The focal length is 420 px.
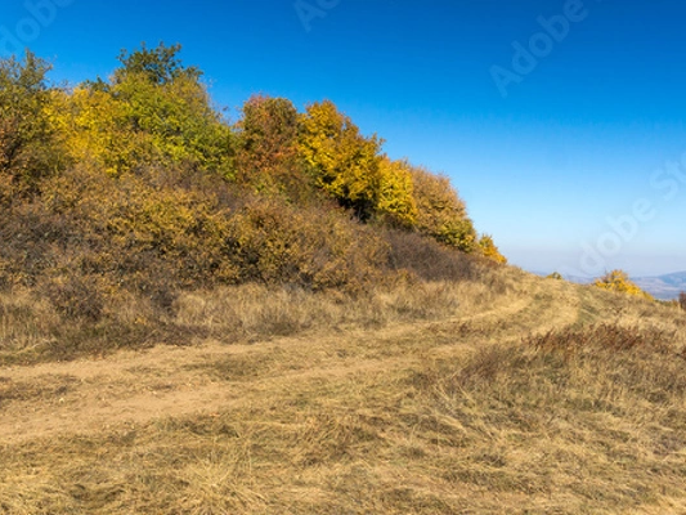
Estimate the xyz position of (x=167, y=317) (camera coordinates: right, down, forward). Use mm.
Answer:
(-3899, 1333, 9487)

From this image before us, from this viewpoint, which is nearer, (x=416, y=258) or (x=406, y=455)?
(x=406, y=455)

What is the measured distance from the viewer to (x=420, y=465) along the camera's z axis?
4.55 meters

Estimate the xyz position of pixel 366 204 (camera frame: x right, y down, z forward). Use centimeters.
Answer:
(159, -365, 2875)

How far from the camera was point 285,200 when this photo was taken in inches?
735

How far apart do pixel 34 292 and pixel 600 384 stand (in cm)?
1132

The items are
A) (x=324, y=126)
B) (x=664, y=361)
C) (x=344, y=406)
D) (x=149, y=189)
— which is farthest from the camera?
(x=324, y=126)

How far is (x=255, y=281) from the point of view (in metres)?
12.9

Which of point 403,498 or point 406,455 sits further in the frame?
point 406,455

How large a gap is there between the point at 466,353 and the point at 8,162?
13.4 m

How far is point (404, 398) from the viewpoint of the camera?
630 centimetres

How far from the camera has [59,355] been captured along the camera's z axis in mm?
7354

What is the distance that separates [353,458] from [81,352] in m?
5.64

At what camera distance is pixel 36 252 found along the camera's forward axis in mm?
10189

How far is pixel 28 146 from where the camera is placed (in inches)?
511

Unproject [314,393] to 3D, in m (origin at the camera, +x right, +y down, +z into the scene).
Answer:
(-0.43, 2.07, 6.43)

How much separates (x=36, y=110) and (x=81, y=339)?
10.2 m

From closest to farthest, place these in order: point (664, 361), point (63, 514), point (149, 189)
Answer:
point (63, 514), point (664, 361), point (149, 189)

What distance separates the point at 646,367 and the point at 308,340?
695 cm

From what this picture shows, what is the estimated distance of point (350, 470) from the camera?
14.3ft

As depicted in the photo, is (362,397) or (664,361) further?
(664,361)

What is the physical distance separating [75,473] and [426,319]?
952cm

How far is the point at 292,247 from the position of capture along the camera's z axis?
13112 mm
